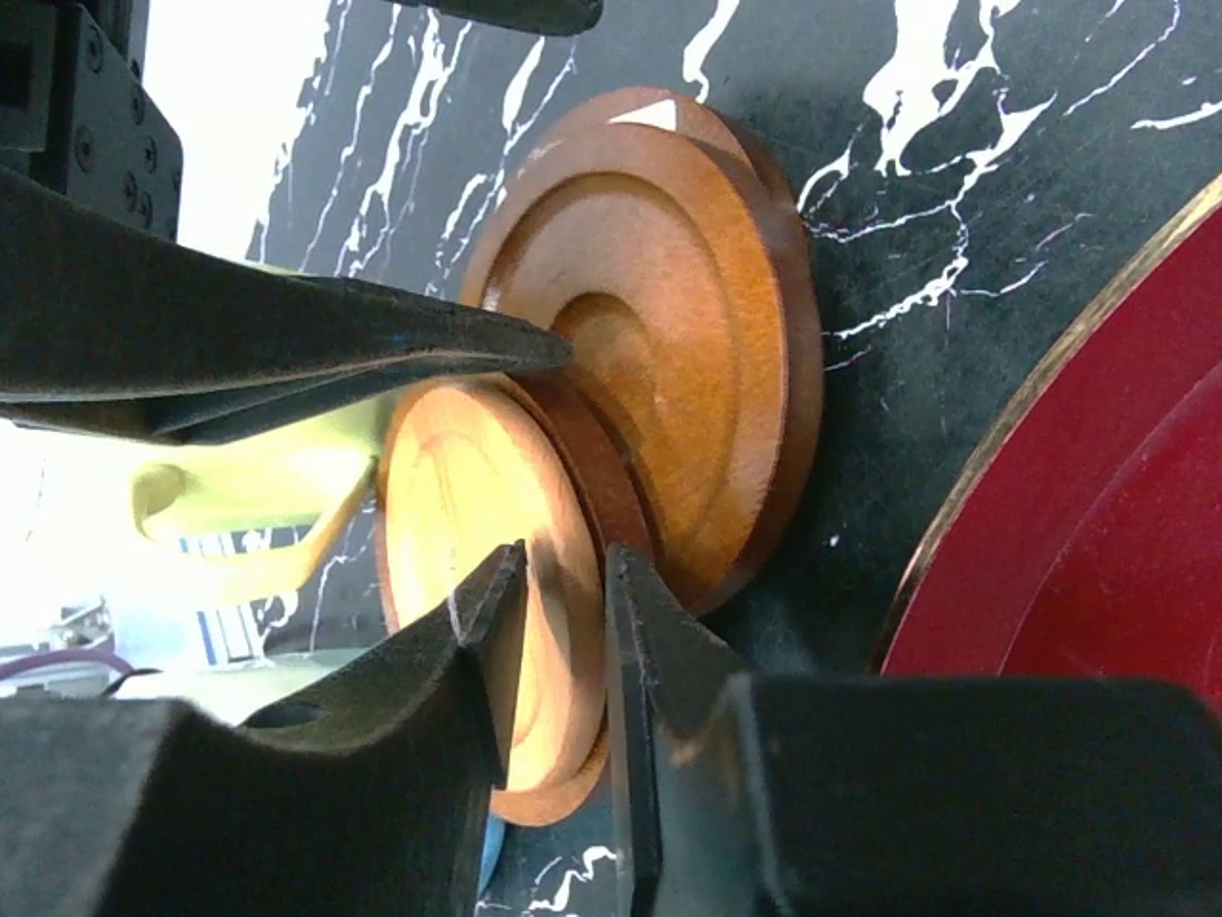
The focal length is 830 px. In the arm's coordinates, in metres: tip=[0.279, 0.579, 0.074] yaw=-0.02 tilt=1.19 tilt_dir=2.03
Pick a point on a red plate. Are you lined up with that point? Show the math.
Red plate: at (1165, 539)
Where the gripper would land if lowered vertically: (571, 564)
Gap right in the image: about 0.082 m
Gap up in the image: about 0.004 m
Image right, in the arm's axes = (cos(yaw), sin(yaw)) = (cos(-0.02), sin(-0.02)) = (1.000, -0.020)
Image up, in the arm's axes = (-sin(yaw), cos(yaw)) = (0.020, 1.000)
Move = gap right * image right + gap up * image up = 0.082 * (1.000, -0.020) + 0.004 * (0.020, 1.000) = (0.082, 0.002) m
Target = tip + move = (0.279, 0.579) + (0.082, 0.002) = (0.361, 0.581) m
Length of the move = sqrt(0.082^2 + 0.002^2) = 0.082 m
Lined up (within 0.02 m)? 0.082 >= 0.02, so no
